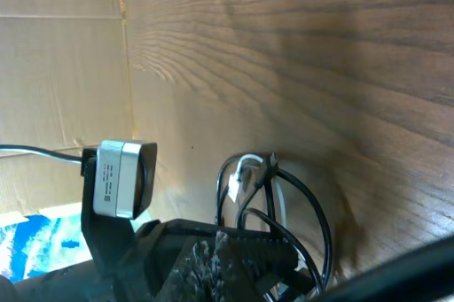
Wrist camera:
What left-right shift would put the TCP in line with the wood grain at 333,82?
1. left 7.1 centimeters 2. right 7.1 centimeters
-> 2.
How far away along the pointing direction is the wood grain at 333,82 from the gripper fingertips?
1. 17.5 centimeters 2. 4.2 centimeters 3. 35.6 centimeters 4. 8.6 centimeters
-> 4.
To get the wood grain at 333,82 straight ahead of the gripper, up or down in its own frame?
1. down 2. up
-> 2.
